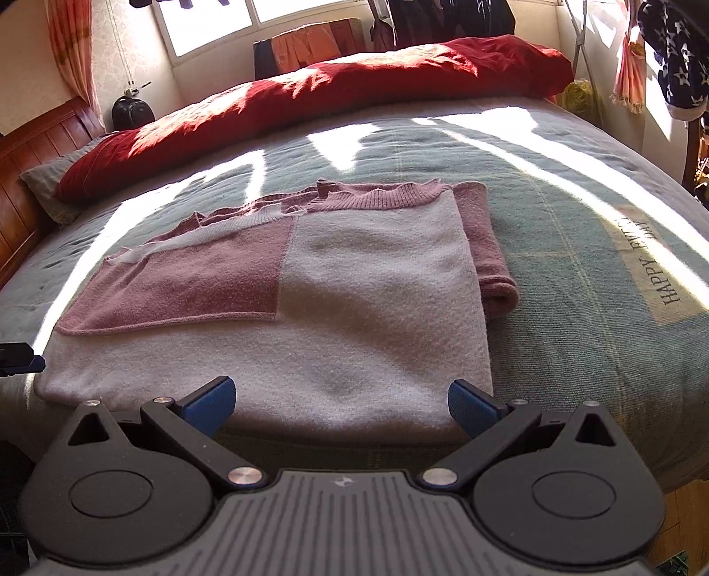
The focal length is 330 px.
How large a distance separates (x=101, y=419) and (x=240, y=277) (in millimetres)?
193

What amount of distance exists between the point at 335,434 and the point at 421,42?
161.0 centimetres

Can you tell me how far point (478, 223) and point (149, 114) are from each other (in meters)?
2.23

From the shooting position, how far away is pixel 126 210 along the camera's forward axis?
65.8cm

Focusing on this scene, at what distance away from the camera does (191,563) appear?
3.2 centimetres

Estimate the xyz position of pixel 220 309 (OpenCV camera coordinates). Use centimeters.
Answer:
(-9.2, 0.4, 23.8)

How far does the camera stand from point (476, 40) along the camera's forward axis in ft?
2.33

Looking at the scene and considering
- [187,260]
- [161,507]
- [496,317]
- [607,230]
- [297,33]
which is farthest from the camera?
[297,33]

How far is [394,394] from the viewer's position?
0.17 m

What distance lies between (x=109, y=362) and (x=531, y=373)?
1.075 ft

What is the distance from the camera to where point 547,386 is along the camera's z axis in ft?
0.53

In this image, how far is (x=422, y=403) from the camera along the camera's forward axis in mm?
159

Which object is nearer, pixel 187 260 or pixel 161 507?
pixel 161 507

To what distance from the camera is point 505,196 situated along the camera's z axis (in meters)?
0.30

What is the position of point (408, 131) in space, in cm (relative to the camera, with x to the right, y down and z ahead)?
(11.0, -29.5, 50.3)

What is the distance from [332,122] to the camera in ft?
2.24

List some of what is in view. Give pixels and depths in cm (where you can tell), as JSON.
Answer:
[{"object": "grey-green bedspread", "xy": [576, 248], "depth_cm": 22.5}, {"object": "red duvet", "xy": [310, 97], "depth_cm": 69.7}, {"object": "wooden headboard", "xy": [13, 196]}]

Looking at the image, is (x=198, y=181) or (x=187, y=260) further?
(x=198, y=181)
